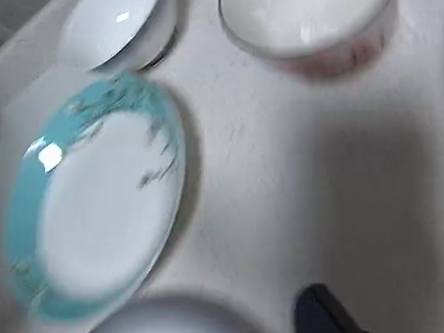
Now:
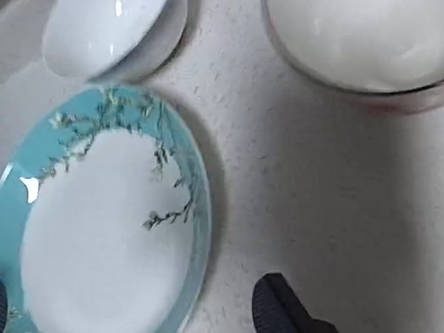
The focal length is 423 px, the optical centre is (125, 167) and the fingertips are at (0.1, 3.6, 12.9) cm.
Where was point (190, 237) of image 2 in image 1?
[171, 190]
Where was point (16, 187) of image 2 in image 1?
[35, 167]
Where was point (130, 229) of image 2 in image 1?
[127, 189]
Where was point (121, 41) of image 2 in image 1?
[121, 39]
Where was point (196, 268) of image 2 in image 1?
[172, 212]
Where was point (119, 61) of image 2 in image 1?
[118, 52]
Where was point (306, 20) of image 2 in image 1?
[254, 13]
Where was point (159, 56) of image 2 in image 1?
[152, 51]
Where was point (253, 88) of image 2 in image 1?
[226, 72]
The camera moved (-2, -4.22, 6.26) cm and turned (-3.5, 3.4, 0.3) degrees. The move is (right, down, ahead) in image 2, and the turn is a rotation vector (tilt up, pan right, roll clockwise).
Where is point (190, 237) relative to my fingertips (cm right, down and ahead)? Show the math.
Match in image 1: (171, 190)
Lens distortion: small
With the camera's turn undone = (171, 190) rotated by (3.5, -3.4, -0.3) degrees = (146, 164)
Shift in y = 164 - 237 = -73 px
Pixels from centre = 164 - 167 = -3 px
Depth = (focal length * move down - pixels from centre * move ahead) / shift = (423 * (-4.22) - (-3) * 6.26) / (-73) = (-1785.06 - (-18.78)) / (-73) = -1766.28 / (-73) = 24.2 cm
Right of the camera = (x - centre x) * depth / focal length = (190 - 125) * 24.2 / 423 = 3.7 cm
Down from the camera = (y - centre y) * depth / focal length = (237 - 167) * 24.2 / 423 = 4.0 cm
Offset = (right, down, depth) - fingertips = (3.7, 4.0, 24.2) - (0.1, 3.6, 12.9) = (3.6, 0.4, 11.3) cm
Would closing now pinch that exact spot? no
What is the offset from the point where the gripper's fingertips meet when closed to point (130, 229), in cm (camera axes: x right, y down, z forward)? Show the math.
Match in image 1: (127, 189)
Lens distortion: small
With the camera's turn undone = (127, 189) rotated by (3.5, -3.4, -0.3) degrees = (102, 163)
Shift in y = 163 - 229 = -66 px
Pixels from centre = 163 - 167 = -4 px
Depth = (focal length * move down - pixels from centre * move ahead) / shift = (423 * (-4.22) - (-4) * 6.26) / (-66) = (-1785.06 - (-25.04)) / (-66) = -1760.02 / (-66) = 26.7 cm
Right of the camera = (x - centre x) * depth / focal length = (130 - 125) * 26.7 / 423 = 0.3 cm
Down from the camera = (y - centre y) * depth / focal length = (229 - 167) * 26.7 / 423 = 3.9 cm
Offset = (right, down, depth) - fingertips = (0.3, 3.9, 26.7) - (0.1, 3.6, 12.9) = (0.2, 0.3, 13.8) cm
Would closing now pinch that exact spot? no
